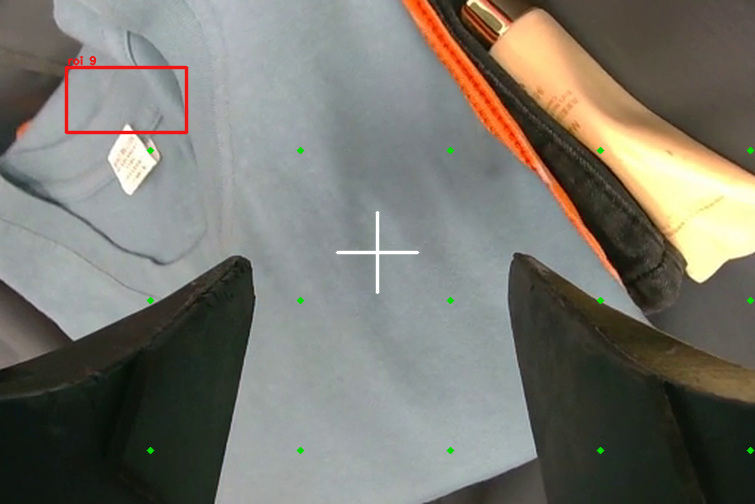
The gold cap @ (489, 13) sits 22 centimeters from the camera.
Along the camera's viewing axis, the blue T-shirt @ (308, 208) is 19 centimeters out.
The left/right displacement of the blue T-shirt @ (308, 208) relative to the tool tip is 2 centimeters to the left.
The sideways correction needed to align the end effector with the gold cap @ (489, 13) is 4 centimeters to the right.
